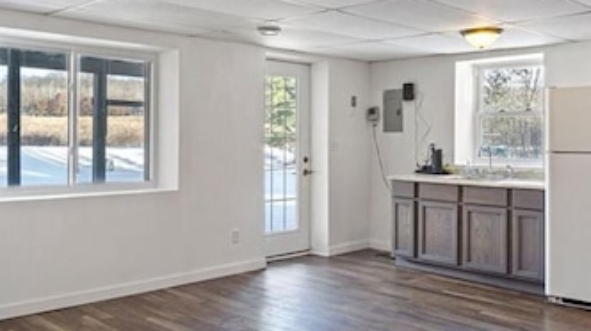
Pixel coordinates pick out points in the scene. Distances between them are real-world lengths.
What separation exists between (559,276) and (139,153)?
357cm

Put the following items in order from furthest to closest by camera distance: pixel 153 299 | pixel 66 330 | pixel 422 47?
pixel 422 47
pixel 153 299
pixel 66 330

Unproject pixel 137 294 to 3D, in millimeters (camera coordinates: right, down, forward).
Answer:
(-1274, 1040, 5099)

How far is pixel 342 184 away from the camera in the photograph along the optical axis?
6.91 meters

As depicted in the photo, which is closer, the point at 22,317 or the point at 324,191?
the point at 22,317

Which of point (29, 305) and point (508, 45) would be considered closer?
point (29, 305)

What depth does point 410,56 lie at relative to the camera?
259 inches

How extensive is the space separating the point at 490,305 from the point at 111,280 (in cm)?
298

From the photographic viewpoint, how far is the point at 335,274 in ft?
19.1

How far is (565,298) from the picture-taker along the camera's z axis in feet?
15.9

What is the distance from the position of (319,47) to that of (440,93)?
1.43 m

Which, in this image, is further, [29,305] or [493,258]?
[493,258]

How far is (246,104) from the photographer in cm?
587

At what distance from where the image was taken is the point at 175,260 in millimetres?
5398

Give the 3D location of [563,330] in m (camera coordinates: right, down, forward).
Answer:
(1.80, 1.10, 4.23)

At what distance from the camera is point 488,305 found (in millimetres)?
4857

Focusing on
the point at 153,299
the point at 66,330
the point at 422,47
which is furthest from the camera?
the point at 422,47

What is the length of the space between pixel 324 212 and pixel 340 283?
1.40 meters

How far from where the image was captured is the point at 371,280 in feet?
18.4

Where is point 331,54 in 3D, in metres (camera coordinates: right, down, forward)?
(0.39, -1.17, 6.51)

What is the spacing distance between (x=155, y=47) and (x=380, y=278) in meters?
2.84

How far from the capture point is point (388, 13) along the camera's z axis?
4254 mm

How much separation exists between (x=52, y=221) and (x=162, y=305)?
3.39 feet
